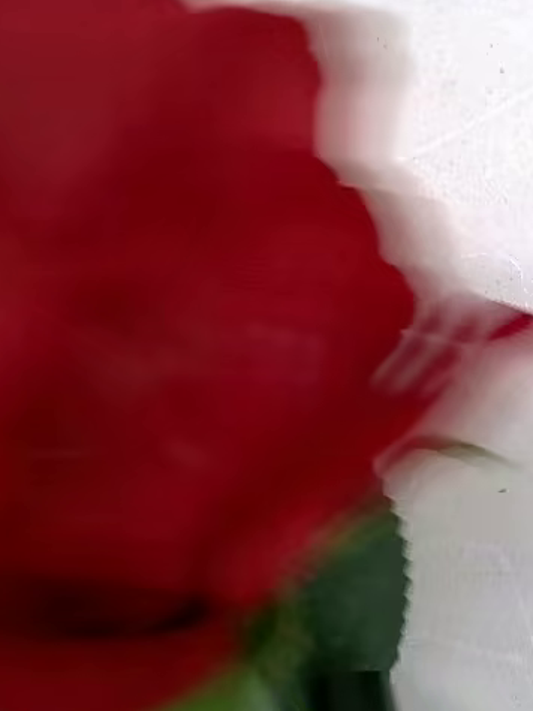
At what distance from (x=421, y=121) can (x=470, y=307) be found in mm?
36

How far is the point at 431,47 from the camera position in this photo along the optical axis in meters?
0.112

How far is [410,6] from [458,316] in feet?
0.195

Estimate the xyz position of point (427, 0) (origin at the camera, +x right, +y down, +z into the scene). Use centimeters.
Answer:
(3.0, -6.6, 11.3)

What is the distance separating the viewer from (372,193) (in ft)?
0.350

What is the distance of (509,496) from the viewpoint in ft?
0.332

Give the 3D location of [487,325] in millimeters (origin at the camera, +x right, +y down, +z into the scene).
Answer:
(40, -5, 105)

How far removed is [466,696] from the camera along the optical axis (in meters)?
0.098

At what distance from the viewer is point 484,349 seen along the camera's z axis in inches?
4.10

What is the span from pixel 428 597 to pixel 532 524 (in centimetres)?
2.2

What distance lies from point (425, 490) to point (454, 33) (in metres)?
0.084

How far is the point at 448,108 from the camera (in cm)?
11.0

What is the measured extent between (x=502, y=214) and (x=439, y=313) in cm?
2.2

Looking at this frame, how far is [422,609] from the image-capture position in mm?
100

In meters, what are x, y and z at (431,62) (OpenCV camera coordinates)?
(0.031, -0.054, 0.112)

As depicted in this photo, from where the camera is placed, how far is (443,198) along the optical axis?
0.356 feet

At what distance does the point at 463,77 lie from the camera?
11.1cm
